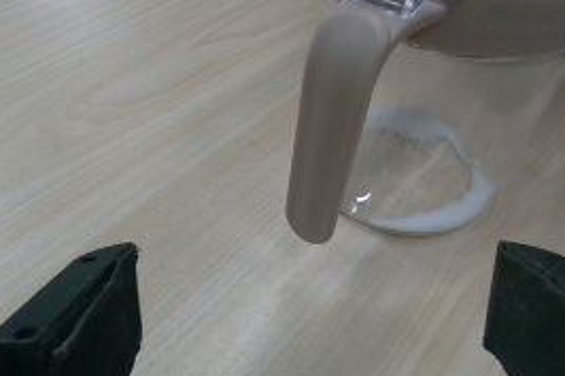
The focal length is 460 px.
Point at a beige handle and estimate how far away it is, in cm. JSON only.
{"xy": [362, 32], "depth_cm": 10.3}
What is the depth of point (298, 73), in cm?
24.8
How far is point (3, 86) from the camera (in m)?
0.229
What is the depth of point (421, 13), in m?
0.107
